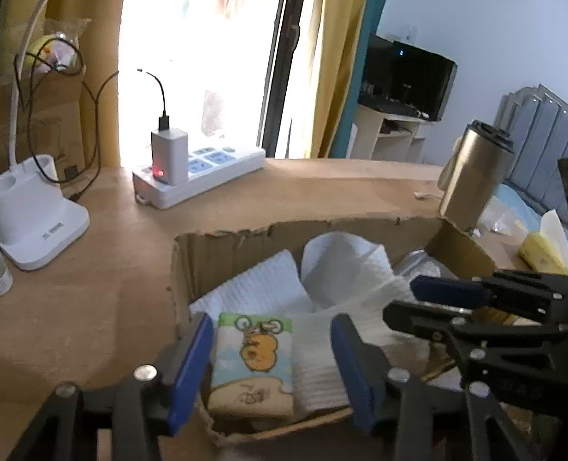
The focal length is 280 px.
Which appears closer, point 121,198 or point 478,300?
point 478,300

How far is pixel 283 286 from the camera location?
0.657 ft

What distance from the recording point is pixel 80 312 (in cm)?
17.5

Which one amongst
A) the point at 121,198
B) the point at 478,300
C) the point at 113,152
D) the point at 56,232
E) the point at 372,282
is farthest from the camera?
the point at 113,152

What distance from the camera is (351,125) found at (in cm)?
114.8

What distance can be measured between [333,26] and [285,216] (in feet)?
2.62

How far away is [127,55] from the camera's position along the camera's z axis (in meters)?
1.23

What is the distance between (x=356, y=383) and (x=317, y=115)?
96.8 cm

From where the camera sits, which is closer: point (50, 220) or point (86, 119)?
point (50, 220)

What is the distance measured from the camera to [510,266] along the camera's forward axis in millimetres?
338

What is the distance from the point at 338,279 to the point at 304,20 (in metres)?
1.18

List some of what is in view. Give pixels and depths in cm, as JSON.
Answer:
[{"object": "tissue pack", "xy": [253, 361], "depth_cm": 14.4}]

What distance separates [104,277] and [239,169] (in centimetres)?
23.2

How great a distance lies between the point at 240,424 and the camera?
5.35 inches

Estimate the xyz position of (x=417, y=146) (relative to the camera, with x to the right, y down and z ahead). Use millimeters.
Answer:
(909, -580, 1717)

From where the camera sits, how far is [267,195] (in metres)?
0.37

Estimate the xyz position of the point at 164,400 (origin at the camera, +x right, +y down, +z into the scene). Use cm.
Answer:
(-3.4, 4.9, 6.5)

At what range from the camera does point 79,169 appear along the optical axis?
315 mm
